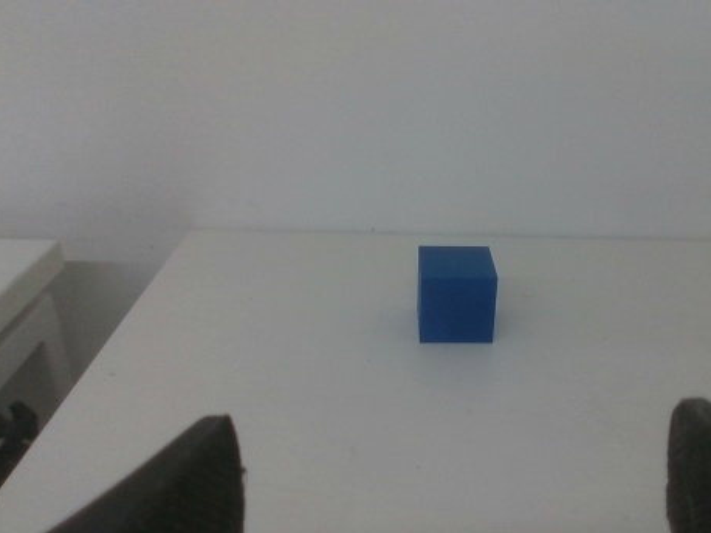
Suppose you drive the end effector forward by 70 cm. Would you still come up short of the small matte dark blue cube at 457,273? No.
